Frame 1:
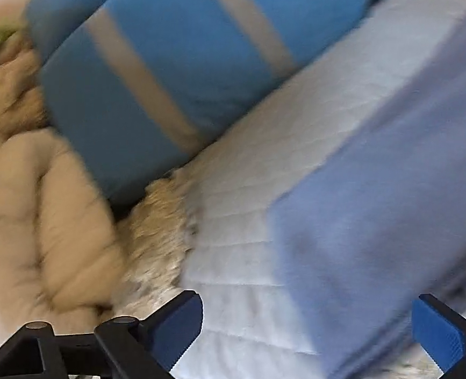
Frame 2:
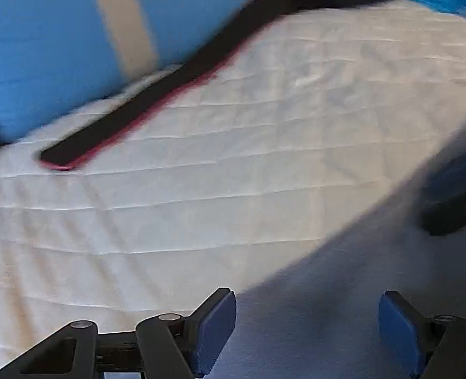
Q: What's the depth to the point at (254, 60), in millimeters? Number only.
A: 433
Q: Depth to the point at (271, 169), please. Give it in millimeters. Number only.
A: 298
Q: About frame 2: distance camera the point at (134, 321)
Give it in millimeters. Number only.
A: 220
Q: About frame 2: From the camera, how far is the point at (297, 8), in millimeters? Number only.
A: 496
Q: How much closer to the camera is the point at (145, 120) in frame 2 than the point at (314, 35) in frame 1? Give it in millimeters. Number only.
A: 225
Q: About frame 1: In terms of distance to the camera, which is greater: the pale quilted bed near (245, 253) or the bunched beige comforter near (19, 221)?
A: bunched beige comforter
